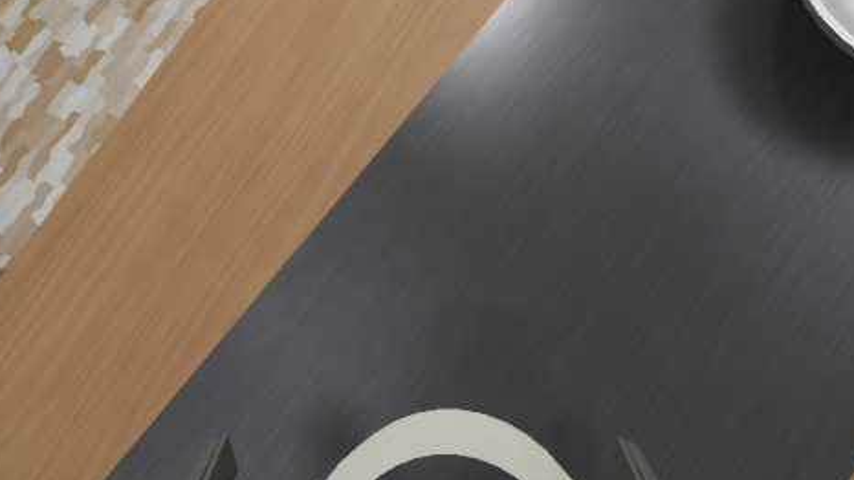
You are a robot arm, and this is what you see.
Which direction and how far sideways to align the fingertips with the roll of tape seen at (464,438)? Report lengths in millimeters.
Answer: 14 mm to the right
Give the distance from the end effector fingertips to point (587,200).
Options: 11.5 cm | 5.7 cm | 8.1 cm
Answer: 11.5 cm
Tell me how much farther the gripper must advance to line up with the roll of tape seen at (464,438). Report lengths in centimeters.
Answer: 1.2 cm
